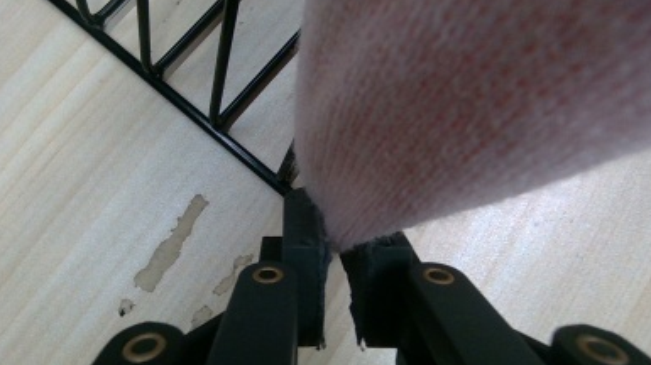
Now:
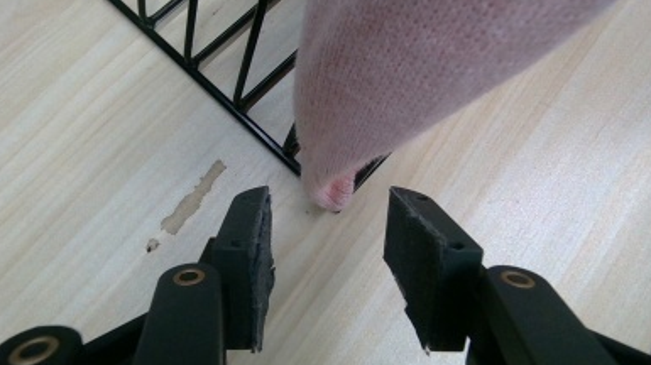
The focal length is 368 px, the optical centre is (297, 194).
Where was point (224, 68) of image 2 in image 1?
[195, 74]
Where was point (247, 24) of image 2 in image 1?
[219, 17]
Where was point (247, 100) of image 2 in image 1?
[228, 115]
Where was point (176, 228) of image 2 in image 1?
[153, 284]
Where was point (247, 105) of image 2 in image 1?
[228, 122]
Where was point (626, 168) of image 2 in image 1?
out of view
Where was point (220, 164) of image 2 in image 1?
[201, 200]
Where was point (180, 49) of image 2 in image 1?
[137, 55]
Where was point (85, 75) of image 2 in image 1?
[23, 95]
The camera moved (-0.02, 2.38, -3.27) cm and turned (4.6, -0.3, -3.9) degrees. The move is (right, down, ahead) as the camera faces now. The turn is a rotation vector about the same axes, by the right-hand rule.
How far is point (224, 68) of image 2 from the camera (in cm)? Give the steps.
Same point in image 1: (195, 74)
Lens distortion: small
Corrected for the turn = (195, 74) rotated by (-4.6, 0.3, 3.9) degrees = (207, 100)
Disparity in y = 100 − 68 = 32 px
Pixels from centre = 100 − 194 = -94 px
Depth = (focal length × move down − pixels from centre × move ahead) / disparity = (368 × 2.38 − (-94) × (-3.27)) / 32 = (875.84 − 307.38) / 32 = 568.46 / 32 = 17.8 cm
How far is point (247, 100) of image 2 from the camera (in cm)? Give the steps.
Same point in image 1: (228, 115)
Lens distortion: small
Corrected for the turn = (228, 115) rotated by (-4.6, 0.3, 3.9) degrees = (235, 141)
Disparity in y = 141 − 100 = 41 px
Pixels from centre = 141 − 194 = -53 px
Depth = (focal length × move down − pixels from centre × move ahead) / disparity = (368 × 2.38 − (-53) × (-3.27)) / 41 = (875.84 − 173.31) / 41 = 702.53 / 41 = 17.1 cm
